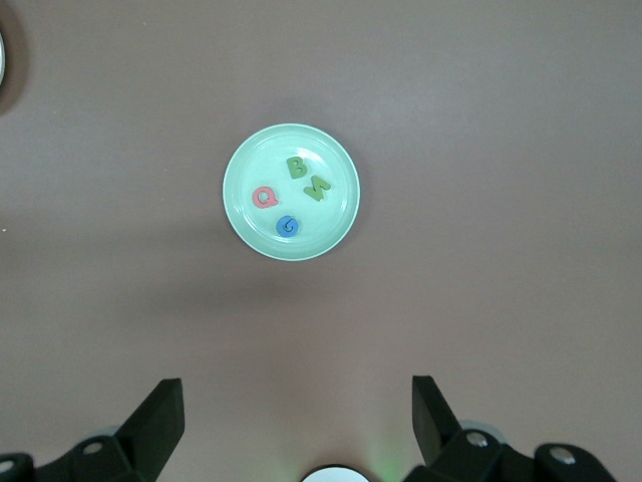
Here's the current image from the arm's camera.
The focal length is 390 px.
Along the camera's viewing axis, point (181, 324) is 0.63 meters out.
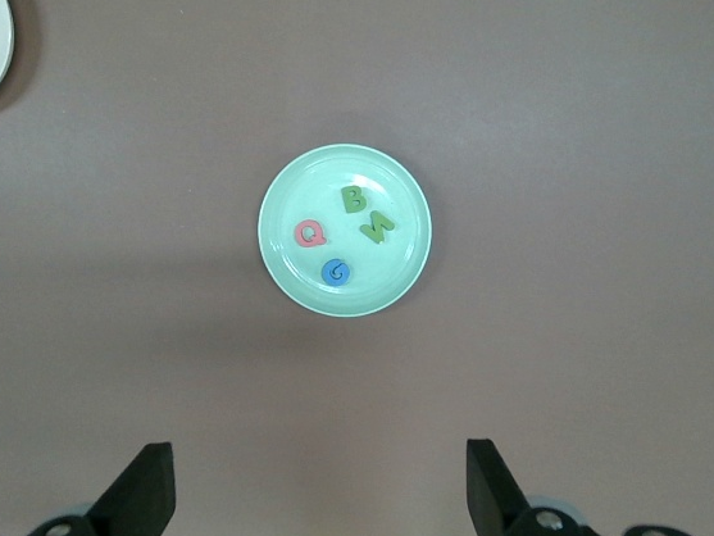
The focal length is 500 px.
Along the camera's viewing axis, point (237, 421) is 0.64 meters out.
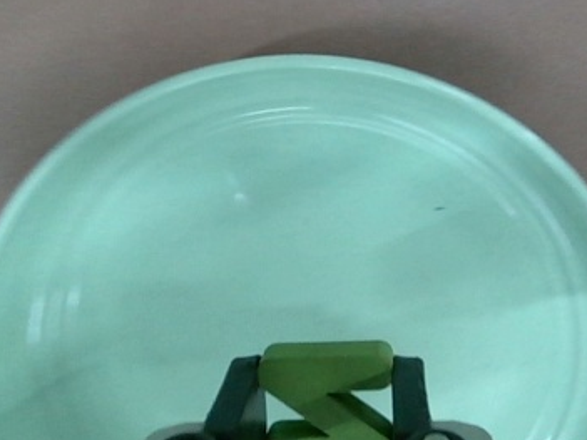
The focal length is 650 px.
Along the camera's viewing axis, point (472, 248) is 0.20 meters out.
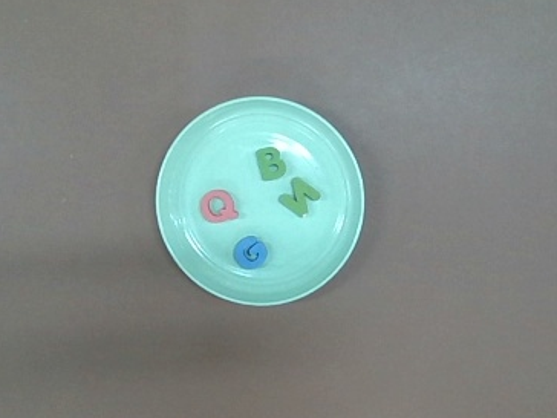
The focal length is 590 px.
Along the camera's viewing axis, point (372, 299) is 0.59 meters out.
